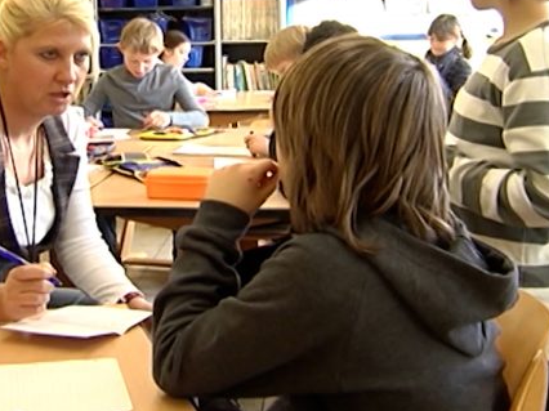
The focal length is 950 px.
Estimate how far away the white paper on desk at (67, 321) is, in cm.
139.9
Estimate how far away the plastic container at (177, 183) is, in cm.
253.1
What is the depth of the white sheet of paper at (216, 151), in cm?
328.3
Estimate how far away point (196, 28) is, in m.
6.914
